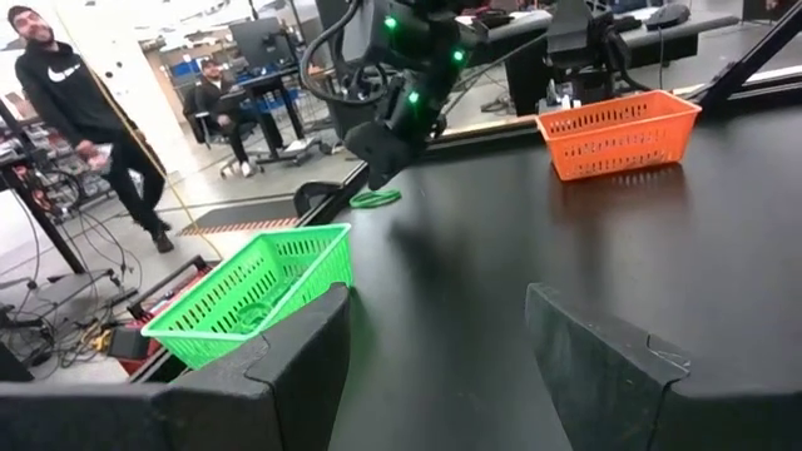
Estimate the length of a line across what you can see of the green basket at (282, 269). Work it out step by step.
True size ~ 16.2 cm
Edge pixels: (160, 340), (346, 236)
Size in the image = sqrt((346 - 160)**2 + (340 - 236)**2) = 213 px
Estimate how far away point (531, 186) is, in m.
0.480
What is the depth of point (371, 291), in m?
0.378
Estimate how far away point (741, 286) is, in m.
0.262
